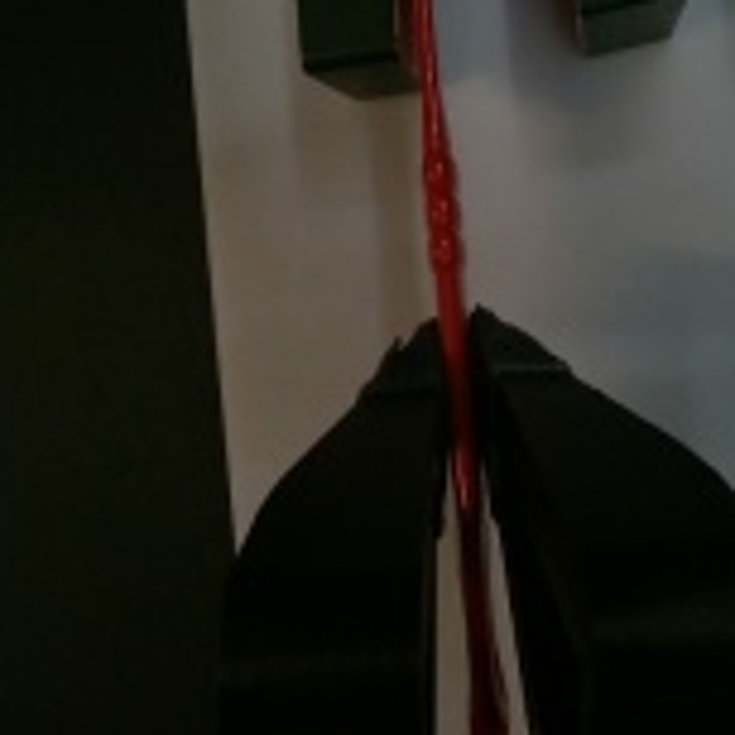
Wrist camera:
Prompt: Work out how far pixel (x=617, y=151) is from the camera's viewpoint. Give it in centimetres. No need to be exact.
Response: 16 centimetres

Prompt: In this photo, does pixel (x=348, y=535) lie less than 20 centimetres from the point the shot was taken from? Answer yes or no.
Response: yes

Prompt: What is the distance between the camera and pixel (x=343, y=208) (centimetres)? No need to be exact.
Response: 18 centimetres

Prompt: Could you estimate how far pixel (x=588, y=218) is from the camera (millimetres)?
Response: 166 millimetres

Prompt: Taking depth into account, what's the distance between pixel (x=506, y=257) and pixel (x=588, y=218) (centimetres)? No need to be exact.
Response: 2 centimetres

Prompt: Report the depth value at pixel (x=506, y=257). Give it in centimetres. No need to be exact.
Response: 17 centimetres

